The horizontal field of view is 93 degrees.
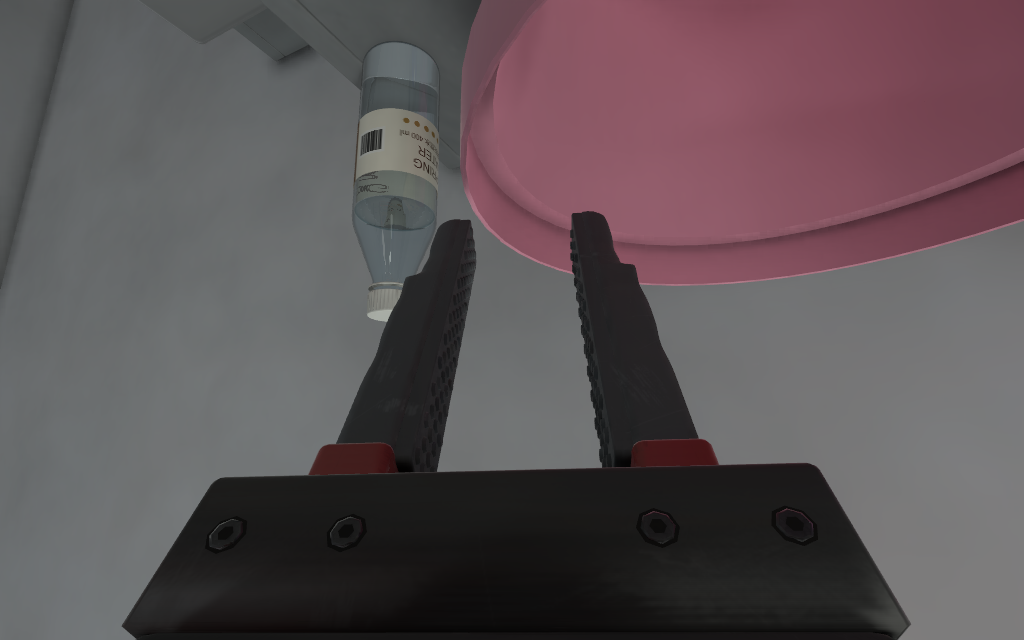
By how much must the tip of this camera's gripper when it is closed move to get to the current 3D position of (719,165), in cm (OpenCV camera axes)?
(12.7, -6.9, 13.9)

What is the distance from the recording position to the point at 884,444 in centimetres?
32.7

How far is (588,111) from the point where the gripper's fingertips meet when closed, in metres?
0.16

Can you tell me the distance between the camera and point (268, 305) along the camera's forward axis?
2.091ft

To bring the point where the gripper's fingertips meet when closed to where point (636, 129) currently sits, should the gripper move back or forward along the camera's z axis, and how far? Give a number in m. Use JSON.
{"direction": "forward", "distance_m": 0.137}

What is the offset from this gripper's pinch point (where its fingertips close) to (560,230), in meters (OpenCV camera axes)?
(0.025, -0.024, 0.117)

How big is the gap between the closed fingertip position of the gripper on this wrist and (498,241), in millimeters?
339

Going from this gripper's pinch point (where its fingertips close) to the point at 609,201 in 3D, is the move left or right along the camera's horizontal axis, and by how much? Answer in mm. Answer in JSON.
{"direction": "right", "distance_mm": 55}

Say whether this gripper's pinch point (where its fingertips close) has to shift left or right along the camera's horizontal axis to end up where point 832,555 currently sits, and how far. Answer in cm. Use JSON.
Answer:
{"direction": "right", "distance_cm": 3.1}

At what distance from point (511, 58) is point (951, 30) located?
0.22m

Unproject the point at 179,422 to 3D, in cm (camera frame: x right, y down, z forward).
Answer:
(-45.9, 14.1, 66.6)

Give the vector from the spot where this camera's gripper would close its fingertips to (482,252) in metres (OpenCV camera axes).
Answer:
(-0.034, -0.043, 0.340)

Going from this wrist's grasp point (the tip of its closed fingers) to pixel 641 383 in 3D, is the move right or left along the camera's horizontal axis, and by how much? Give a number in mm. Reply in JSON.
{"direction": "right", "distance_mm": 20}

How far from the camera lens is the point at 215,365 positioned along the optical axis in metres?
0.66

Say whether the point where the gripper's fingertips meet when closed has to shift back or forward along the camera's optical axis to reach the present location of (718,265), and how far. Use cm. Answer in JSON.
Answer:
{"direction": "forward", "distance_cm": 14.2}

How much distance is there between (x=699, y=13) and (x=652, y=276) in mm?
173

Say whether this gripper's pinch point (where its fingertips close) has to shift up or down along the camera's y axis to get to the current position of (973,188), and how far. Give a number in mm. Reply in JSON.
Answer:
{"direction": "up", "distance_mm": 37}

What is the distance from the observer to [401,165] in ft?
1.12

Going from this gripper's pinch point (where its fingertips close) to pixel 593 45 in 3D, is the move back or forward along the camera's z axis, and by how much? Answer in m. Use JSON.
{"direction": "forward", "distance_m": 0.123}

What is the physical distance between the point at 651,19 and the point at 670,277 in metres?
0.17
